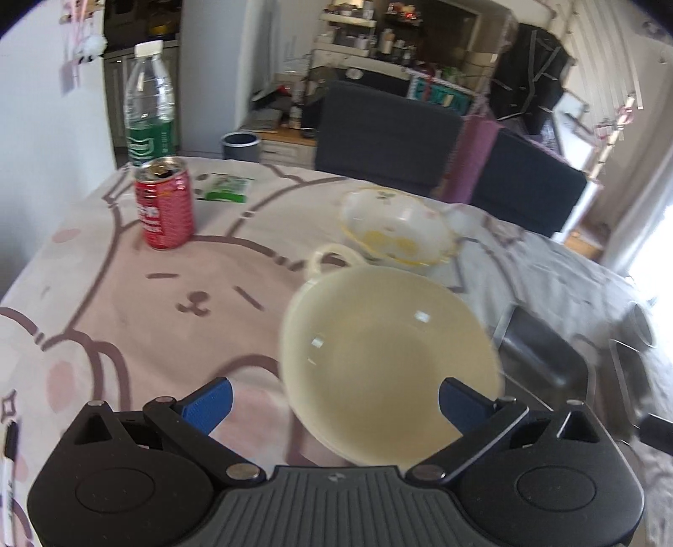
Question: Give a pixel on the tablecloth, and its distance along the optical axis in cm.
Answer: (126, 303), 26.7 cm

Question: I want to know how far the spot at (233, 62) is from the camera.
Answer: about 139.0 cm

